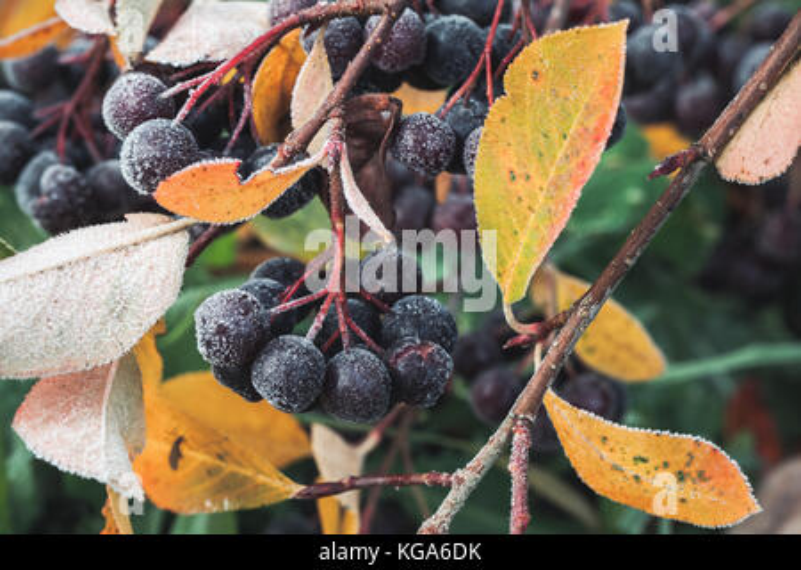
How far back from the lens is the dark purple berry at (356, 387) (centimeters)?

The dark purple berry at (356, 387) sits about 18.8 cm away.

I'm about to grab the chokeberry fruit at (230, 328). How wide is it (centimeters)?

1.1 cm or so.

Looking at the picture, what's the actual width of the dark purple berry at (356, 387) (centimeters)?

1.0 cm or so.

